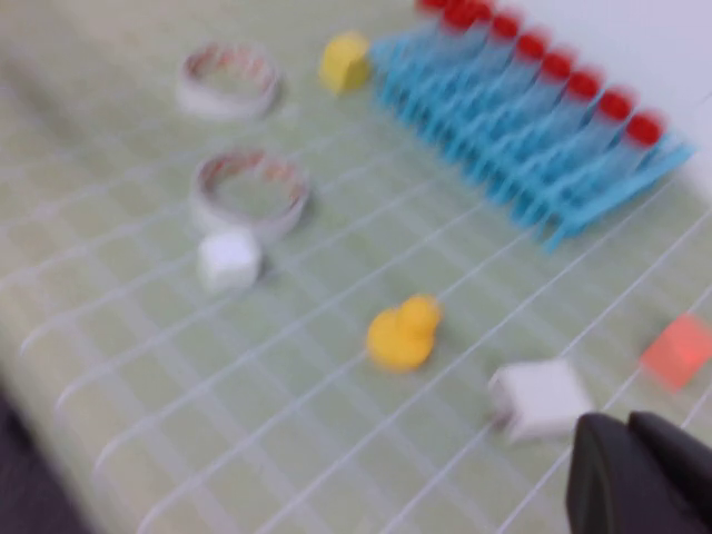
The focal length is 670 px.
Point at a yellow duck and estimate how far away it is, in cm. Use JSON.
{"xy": [403, 335], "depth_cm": 46.6}
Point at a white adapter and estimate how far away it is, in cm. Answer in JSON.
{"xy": [540, 398], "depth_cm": 45.1}
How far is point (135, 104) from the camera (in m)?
0.606
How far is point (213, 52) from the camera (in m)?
0.660
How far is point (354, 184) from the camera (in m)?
0.599
